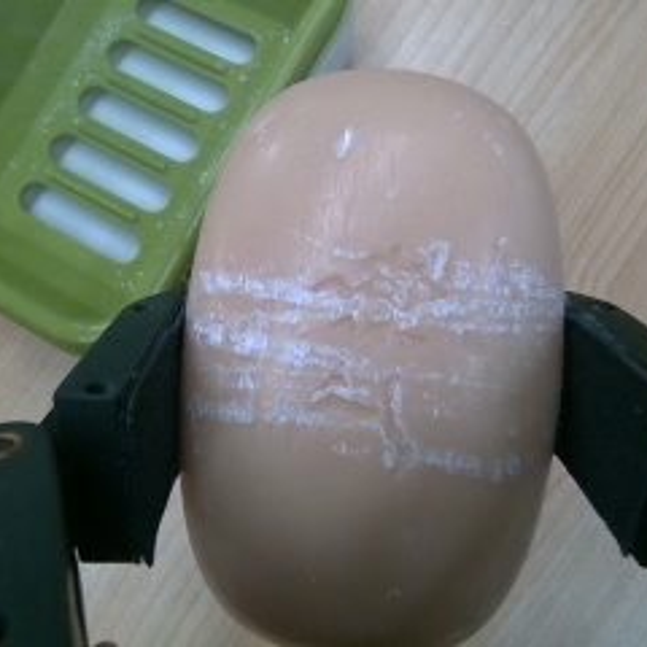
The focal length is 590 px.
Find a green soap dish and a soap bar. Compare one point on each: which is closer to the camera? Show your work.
Green soap dish: pixel (79, 101), depth ≈ 18.1 cm
Soap bar: pixel (373, 351), depth ≈ 7.6 cm
Compare the depths: 7.6 < 18.1
Closer: soap bar
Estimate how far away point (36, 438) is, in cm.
7.0
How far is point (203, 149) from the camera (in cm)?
17.6
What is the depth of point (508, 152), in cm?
8.5
